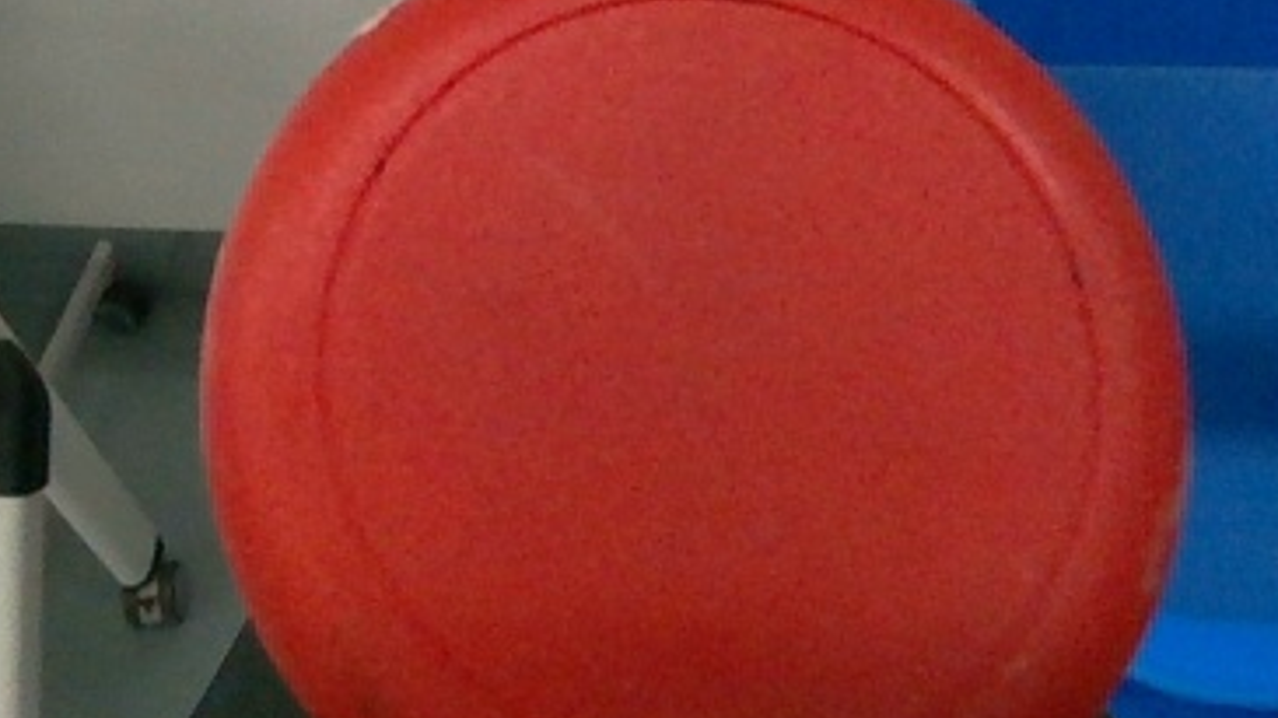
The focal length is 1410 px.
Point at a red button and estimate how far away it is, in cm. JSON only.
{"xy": [698, 411], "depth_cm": 6.1}
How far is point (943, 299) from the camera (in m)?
0.06
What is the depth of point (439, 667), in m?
0.06
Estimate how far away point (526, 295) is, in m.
0.06
